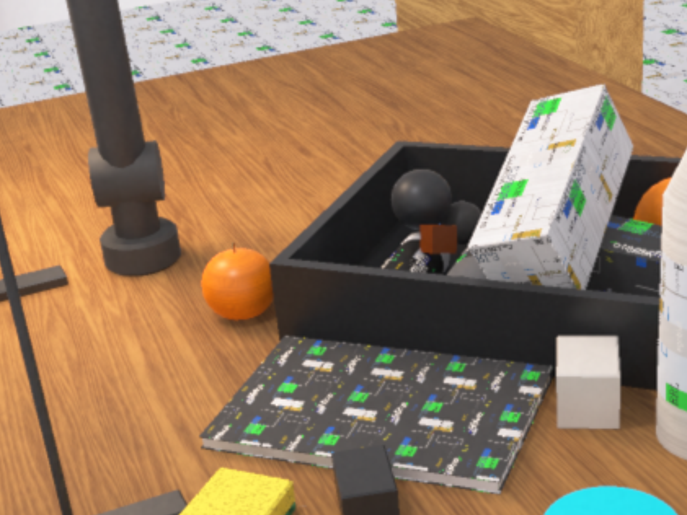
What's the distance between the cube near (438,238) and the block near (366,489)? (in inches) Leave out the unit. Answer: 12.8
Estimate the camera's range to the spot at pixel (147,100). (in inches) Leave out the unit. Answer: 68.9
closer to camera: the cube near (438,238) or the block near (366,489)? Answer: block
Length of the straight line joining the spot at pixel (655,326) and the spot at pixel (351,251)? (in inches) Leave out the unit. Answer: 13.5
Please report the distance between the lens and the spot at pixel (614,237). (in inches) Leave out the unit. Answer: 40.5
